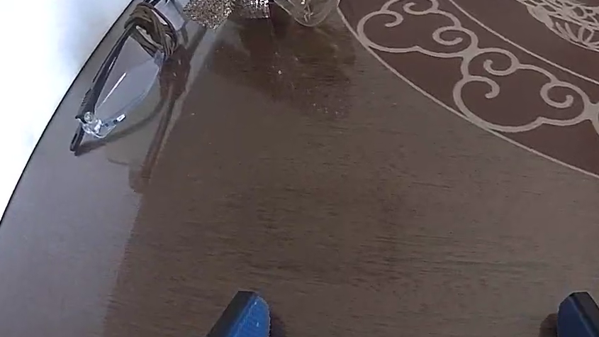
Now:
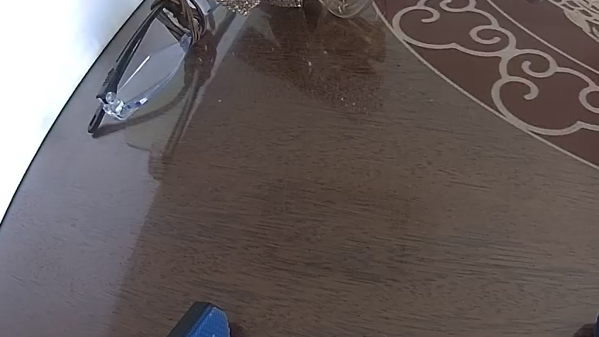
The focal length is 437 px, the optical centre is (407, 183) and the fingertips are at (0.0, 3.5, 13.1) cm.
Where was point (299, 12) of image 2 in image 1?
[267, 22]
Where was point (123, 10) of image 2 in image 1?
[99, 30]
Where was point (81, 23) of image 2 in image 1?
[59, 42]
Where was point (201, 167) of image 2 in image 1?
[179, 179]
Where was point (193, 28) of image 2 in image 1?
[165, 44]
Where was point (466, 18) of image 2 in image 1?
[429, 20]
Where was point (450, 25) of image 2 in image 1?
[413, 28]
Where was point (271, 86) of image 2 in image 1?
[243, 96]
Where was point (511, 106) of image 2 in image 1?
[472, 105]
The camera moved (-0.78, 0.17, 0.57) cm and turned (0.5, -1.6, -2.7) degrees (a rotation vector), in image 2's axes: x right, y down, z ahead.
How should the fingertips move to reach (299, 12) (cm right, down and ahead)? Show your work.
In image 1: (267, 22)
Lens distortion: too large to triangulate
Estimated depth ≈ 19.9 cm
Right of the camera ≈ -5.3 cm
Down from the camera ≈ -8.4 cm
From the fingertips = (right, down, depth) − fingertips = (-5.3, -8.4, 19.9) − (0.0, 3.5, 13.1) = (-5.3, -11.9, 6.8) cm
Between the fingers? no
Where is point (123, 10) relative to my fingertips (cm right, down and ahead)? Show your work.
In image 1: (99, 30)
Lens distortion: too large to triangulate
Estimated depth ≈ 20.1 cm
Right of the camera ≈ -16.6 cm
Down from the camera ≈ -10.0 cm
From the fingertips = (right, down, depth) − fingertips = (-16.6, -10.0, 20.1) − (0.0, 3.5, 13.1) = (-16.6, -13.5, 7.0) cm
Between the fingers? no
